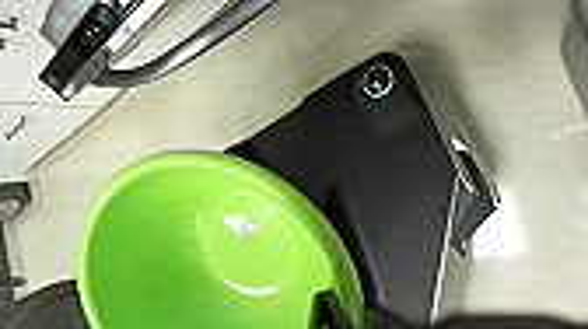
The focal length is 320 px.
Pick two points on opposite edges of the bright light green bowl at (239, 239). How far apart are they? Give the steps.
True size ≈ 12.6 cm
Opposite edges: (78, 239), (341, 239)
Size in pixels = 341 − 78 = 263 px
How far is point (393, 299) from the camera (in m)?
0.508
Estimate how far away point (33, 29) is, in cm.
89.2
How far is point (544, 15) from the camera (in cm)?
64.1
